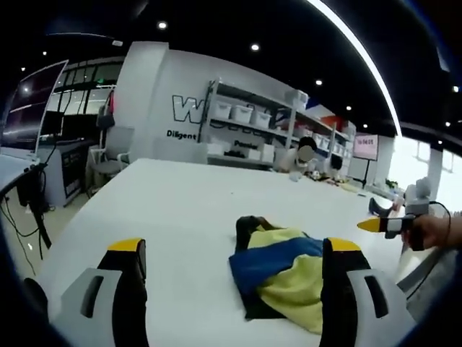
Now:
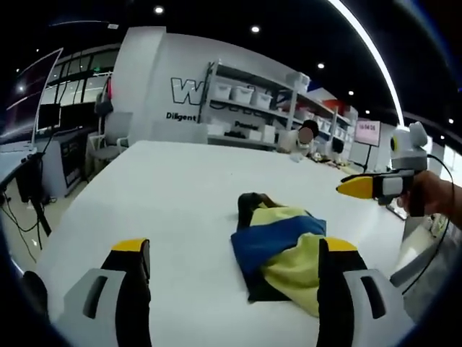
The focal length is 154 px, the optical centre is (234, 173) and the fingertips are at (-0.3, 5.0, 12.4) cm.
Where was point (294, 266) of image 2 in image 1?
[289, 287]
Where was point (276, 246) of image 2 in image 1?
[273, 267]
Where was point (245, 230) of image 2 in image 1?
[243, 252]
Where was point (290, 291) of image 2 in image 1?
[286, 310]
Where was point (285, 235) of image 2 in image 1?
[281, 256]
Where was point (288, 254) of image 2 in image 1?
[283, 275]
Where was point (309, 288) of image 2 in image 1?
[304, 306]
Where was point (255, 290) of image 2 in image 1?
[251, 309]
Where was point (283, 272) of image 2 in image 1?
[279, 292]
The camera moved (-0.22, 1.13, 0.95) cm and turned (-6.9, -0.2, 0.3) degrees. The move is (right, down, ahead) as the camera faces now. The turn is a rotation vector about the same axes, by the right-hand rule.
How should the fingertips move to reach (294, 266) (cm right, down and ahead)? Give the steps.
Match in image 1: (289, 287)
Lens distortion: too large to triangulate
Estimated depth ≈ 15.8 cm
Right of the camera ≈ 7.7 cm
Down from the camera ≈ 11.9 cm
From the fingertips = (right, down, depth) - fingertips = (7.7, 11.9, 15.8) - (-0.3, 5.0, 12.4) = (8.0, 6.9, 3.4) cm
Between the fingers? no
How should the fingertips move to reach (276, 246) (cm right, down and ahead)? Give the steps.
Match in image 1: (273, 267)
Lens distortion: too large to triangulate
Estimated depth ≈ 18.3 cm
Right of the camera ≈ 5.7 cm
Down from the camera ≈ 9.8 cm
From the fingertips = (right, down, depth) - fingertips = (5.7, 9.8, 18.3) - (-0.3, 5.0, 12.4) = (6.0, 4.8, 5.9) cm
Between the fingers? no
